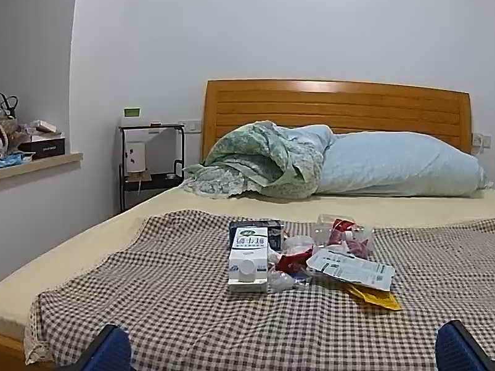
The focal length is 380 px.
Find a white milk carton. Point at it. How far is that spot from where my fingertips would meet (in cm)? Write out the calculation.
Where the fingertips would meet: pixel (287, 322), depth ≈ 12.9 cm
White milk carton: pixel (250, 244), depth ≈ 75.5 cm
Forward = object depth − fingertip depth = 75.5 − 12.9 = 62.6 cm
Right of the fingertips ≈ -6.9 cm
Down from the fingertips ≈ 1.7 cm
Total distance = √(forward² + right² + down²) = √(62.6² + (-6.9)² + 1.7²) = 63.0 cm
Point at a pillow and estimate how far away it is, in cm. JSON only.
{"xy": [373, 164], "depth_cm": 173.8}
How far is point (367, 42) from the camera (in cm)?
229.1
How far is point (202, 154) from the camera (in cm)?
247.7
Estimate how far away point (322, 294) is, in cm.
68.5
